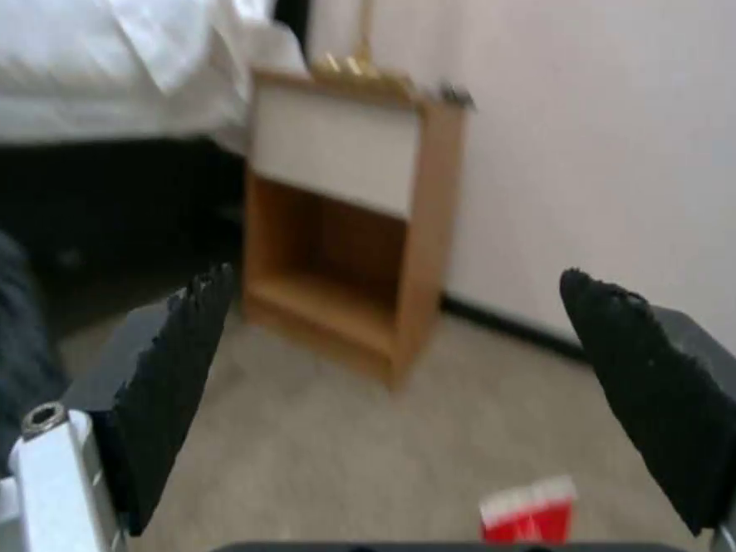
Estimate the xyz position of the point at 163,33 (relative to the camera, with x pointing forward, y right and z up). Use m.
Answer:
(0.635, -0.322, 0.286)

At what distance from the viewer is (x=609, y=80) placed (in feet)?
3.00

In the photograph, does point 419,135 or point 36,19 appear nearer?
point 36,19

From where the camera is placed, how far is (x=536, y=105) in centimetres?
98.7

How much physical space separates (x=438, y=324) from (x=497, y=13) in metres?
0.60

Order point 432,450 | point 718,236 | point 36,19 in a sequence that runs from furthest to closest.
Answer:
point 718,236
point 432,450
point 36,19

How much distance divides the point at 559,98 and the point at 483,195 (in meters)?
0.24

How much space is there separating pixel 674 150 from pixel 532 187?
29.2 centimetres

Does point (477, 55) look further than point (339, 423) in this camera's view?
Yes

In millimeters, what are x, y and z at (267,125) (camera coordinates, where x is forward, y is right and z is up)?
(833, -207, 232)

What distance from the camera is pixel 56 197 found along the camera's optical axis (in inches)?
24.74

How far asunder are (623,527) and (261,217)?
81.7cm

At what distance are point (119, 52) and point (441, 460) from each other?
2.340ft

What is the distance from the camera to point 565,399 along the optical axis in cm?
89.7

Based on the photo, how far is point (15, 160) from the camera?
568mm

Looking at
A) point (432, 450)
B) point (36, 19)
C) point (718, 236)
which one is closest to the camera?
point (36, 19)

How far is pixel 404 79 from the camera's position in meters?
0.86

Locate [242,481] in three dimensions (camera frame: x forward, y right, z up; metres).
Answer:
(0.602, -0.188, -0.231)

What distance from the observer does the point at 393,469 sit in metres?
0.67

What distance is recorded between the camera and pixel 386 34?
3.649 feet

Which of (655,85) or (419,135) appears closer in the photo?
(419,135)

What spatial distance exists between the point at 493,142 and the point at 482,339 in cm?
38.5

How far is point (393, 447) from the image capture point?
0.70 meters
